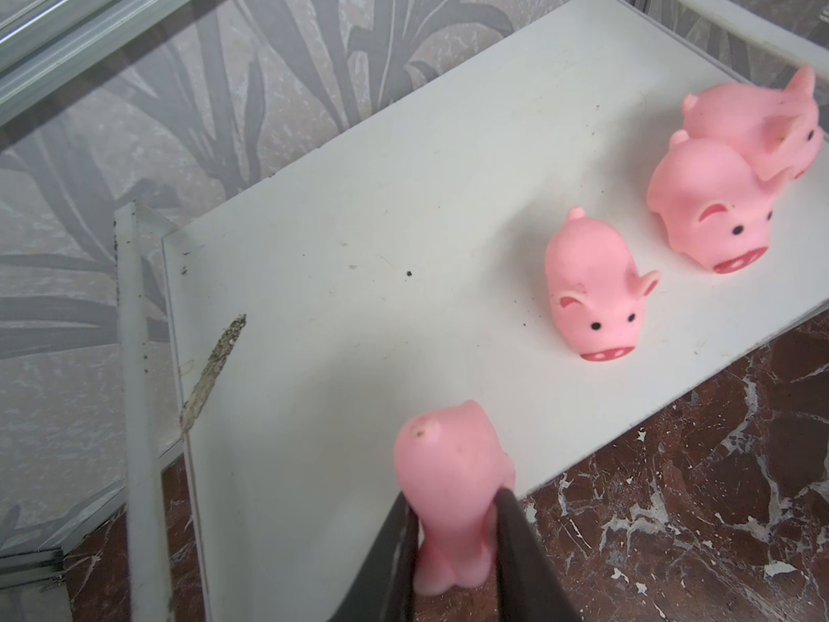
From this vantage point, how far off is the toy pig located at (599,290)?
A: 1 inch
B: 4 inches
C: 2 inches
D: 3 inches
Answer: B: 4 inches
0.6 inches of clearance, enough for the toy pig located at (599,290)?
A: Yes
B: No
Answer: B: No
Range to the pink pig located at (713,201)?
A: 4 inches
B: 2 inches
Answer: A: 4 inches
